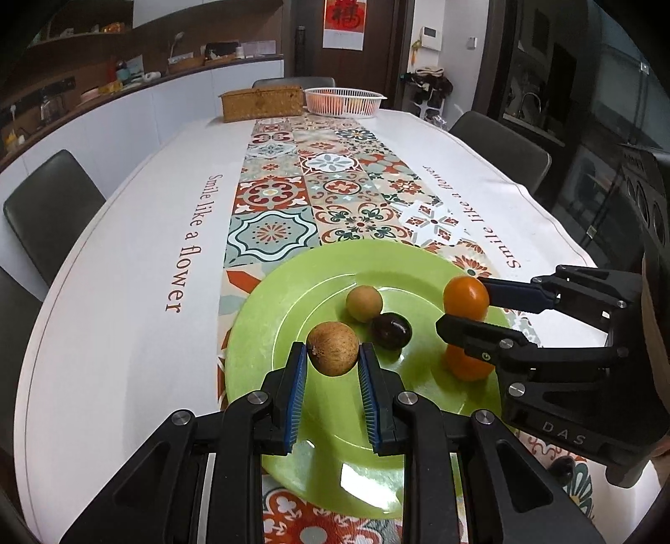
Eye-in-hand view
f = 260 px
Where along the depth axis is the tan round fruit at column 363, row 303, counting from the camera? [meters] I'd say 0.181 m.
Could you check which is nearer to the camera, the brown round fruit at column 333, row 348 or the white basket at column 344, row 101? The closer one is the brown round fruit.
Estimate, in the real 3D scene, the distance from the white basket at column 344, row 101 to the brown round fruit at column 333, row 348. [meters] Around 0.775 m.
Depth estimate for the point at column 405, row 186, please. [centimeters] About 36.4 cm.
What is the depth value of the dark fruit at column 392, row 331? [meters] Roughly 0.169 m.
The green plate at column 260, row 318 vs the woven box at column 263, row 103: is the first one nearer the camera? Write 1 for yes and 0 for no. 1
